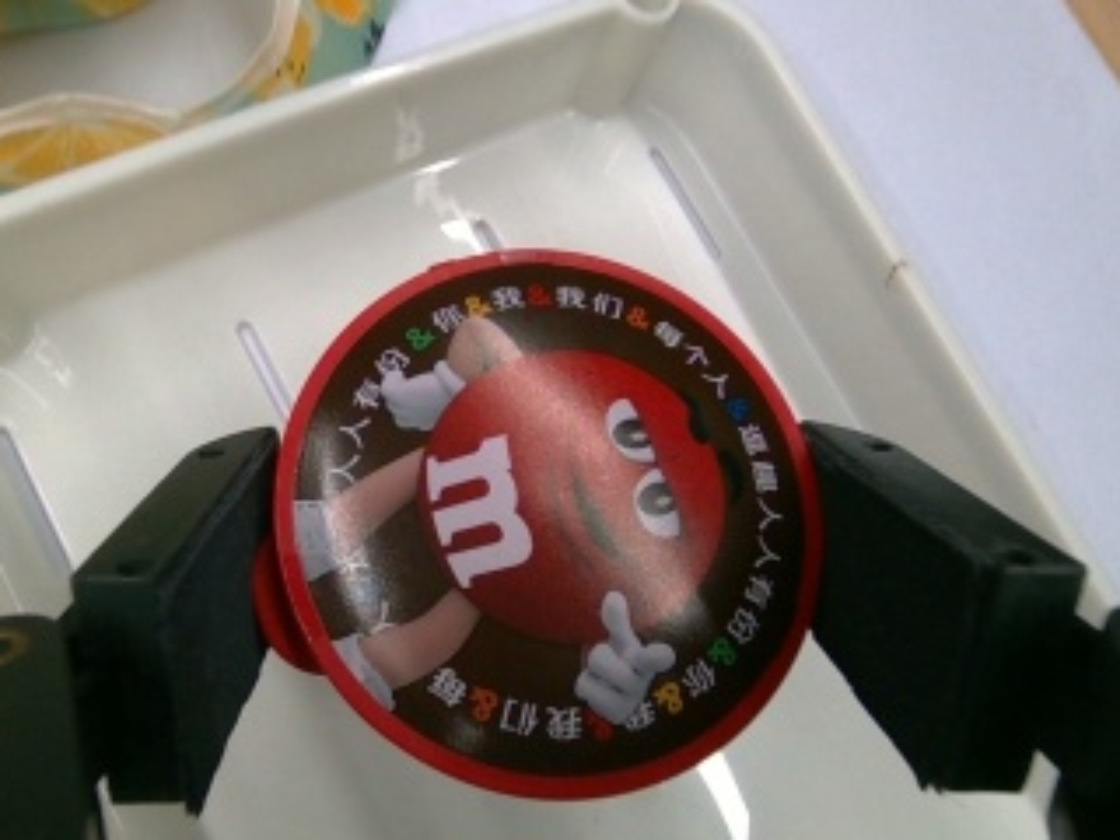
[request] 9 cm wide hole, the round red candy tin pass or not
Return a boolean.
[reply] True
